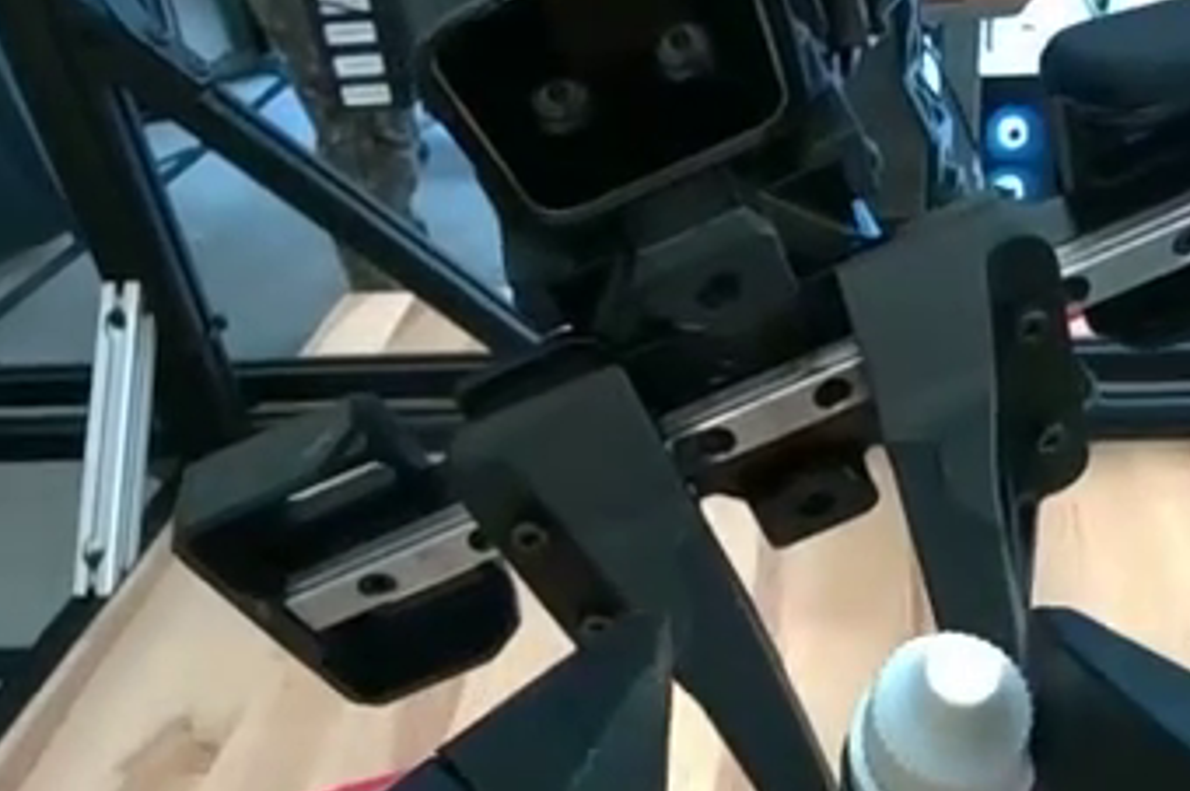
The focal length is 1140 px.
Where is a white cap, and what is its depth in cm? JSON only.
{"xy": [946, 712], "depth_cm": 10.2}
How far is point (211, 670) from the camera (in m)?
0.484
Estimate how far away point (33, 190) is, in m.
2.872
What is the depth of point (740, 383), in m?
0.180
